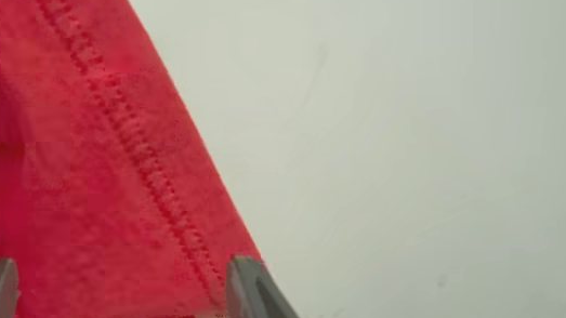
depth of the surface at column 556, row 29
About 49.2 centimeters from the camera.
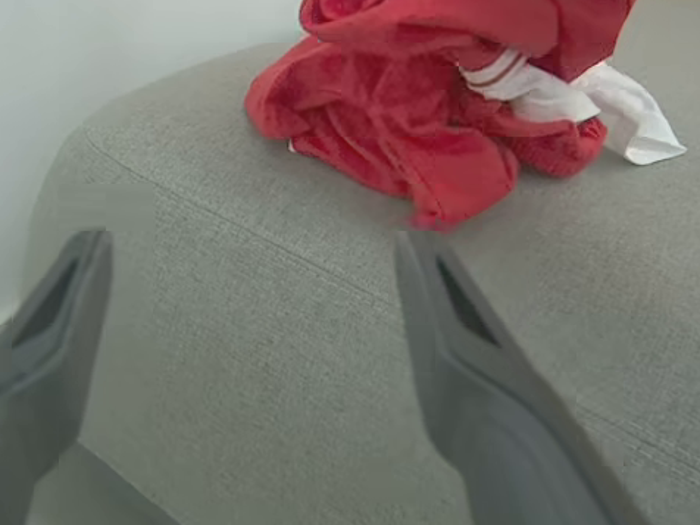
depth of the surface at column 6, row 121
About 54.4 centimeters from the camera.
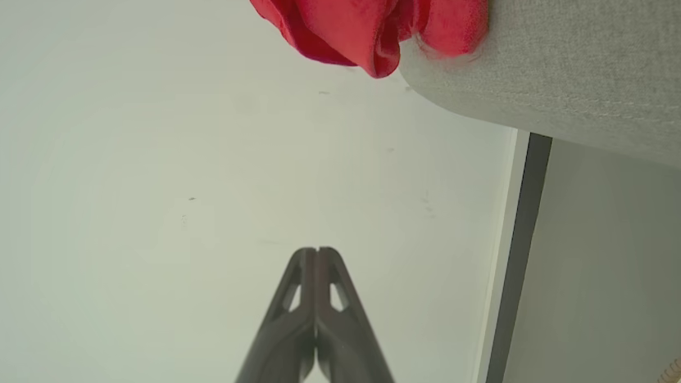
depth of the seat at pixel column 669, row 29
About 14.2 centimeters from the camera.
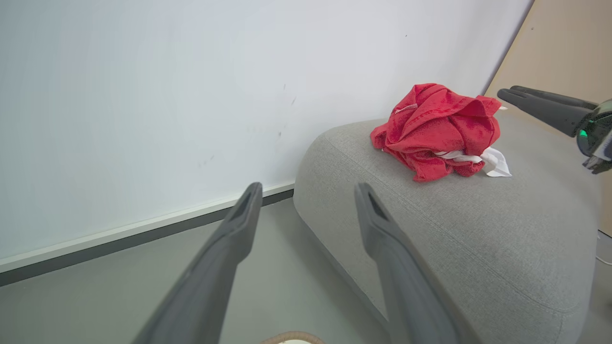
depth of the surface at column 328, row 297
About 55.6 centimeters from the camera.
